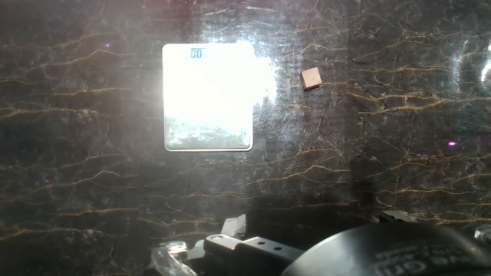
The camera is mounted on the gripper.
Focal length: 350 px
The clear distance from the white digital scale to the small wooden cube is 4.5cm.
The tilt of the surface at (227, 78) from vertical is 85°.
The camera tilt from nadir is 2°.
